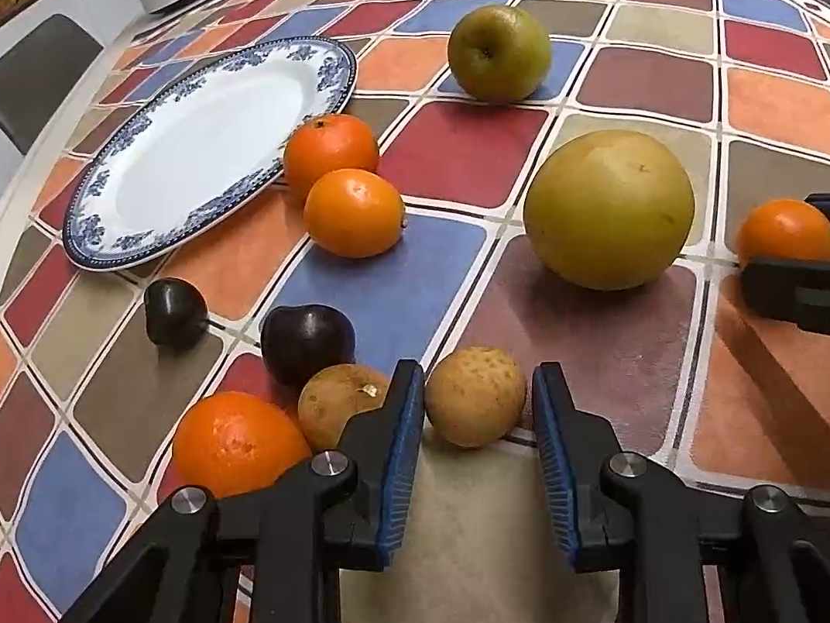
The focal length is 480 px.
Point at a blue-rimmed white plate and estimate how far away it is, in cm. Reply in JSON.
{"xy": [175, 163], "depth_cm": 24.7}
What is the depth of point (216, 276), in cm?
18.1
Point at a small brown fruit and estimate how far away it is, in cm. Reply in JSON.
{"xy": [477, 409], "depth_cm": 10.9}
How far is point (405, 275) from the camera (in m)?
0.17
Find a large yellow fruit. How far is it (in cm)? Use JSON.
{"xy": [608, 211], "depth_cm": 11.8}
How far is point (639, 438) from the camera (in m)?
0.12
